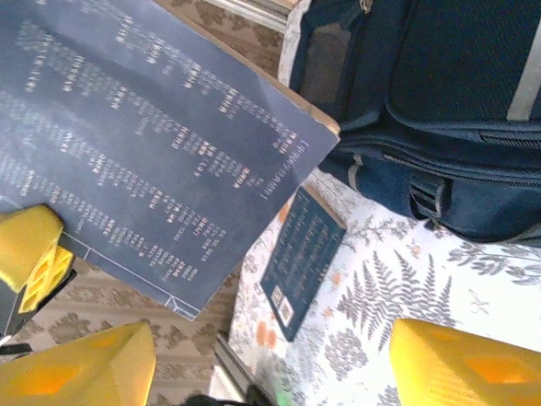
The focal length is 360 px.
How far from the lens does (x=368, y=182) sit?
0.341 meters

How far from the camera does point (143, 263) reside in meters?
0.186

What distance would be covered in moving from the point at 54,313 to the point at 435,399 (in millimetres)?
748

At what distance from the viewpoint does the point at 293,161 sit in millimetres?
164

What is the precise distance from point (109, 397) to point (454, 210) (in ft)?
0.813

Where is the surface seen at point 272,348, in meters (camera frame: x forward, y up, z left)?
(0.547, -0.221, -0.003)

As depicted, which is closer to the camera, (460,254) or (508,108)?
(508,108)

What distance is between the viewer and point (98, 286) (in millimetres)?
690

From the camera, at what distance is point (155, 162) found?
16.7 centimetres

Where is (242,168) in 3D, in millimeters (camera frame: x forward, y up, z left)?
(166, 16, 13)

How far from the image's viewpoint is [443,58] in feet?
0.701

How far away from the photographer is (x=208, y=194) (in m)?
0.172

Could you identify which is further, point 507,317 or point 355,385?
point 355,385

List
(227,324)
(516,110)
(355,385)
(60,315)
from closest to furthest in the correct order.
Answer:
(516,110) < (355,385) < (60,315) < (227,324)

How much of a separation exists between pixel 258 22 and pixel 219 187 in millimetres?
769

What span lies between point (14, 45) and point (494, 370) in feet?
0.657

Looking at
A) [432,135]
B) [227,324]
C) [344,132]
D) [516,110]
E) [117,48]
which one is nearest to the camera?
[117,48]

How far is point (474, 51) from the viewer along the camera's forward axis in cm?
19.6

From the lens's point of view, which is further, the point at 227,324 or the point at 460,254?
the point at 227,324

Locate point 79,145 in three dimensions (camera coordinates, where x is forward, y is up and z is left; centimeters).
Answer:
(16.5, 2.7, 8.9)

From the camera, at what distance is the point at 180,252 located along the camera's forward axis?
18.3cm

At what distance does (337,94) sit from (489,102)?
164mm

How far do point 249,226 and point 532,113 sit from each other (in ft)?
0.464
